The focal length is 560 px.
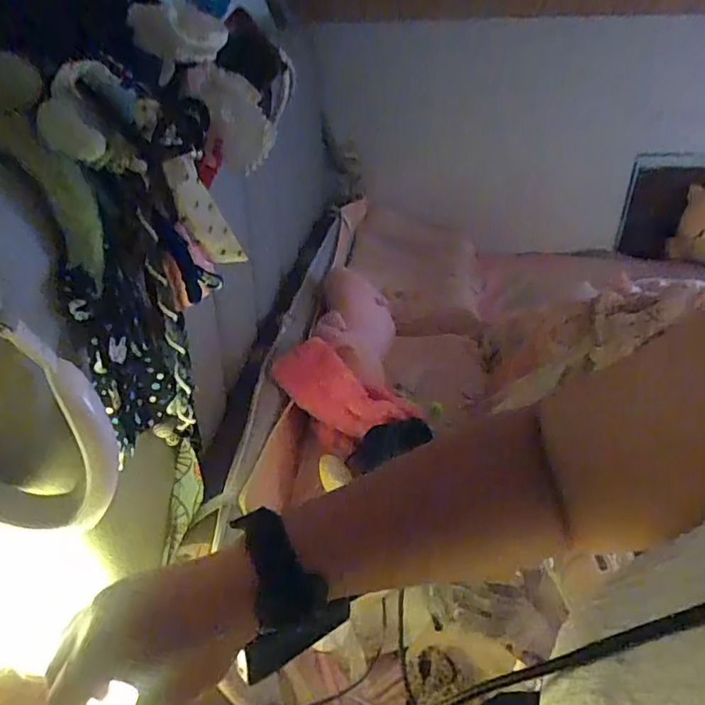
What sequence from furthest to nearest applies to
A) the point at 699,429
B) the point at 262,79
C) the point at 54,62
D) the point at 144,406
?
the point at 262,79 > the point at 144,406 > the point at 54,62 > the point at 699,429

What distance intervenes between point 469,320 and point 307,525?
1122mm

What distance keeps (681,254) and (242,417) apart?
139.3 centimetres

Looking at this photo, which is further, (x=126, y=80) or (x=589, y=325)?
(x=589, y=325)

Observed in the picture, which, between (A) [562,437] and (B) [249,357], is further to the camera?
(B) [249,357]

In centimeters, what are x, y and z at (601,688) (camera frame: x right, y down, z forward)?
(9.5, 12.8, 21.2)

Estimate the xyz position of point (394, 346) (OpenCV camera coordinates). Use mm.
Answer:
(90, -13, 1194)

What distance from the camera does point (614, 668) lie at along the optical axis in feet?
0.695

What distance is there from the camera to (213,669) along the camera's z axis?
0.946 ft

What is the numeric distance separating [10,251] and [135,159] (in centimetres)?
11.9

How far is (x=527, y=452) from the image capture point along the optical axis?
338 millimetres

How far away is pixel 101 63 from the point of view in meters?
0.415

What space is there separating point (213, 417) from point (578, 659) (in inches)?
27.86

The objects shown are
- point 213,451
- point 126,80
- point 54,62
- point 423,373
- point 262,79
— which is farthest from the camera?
point 423,373

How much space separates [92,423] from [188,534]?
0.313 metres

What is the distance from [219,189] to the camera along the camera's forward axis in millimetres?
946

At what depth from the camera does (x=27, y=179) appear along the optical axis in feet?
1.254

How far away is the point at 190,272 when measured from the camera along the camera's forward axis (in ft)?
1.572

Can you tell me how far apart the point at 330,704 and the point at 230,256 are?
521 mm

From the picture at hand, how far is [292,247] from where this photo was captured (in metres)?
1.122

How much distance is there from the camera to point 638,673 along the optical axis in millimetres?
203

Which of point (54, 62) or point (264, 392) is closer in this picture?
point (54, 62)

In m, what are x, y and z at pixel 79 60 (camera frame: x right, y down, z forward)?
(-0.198, -0.212, 0.405)
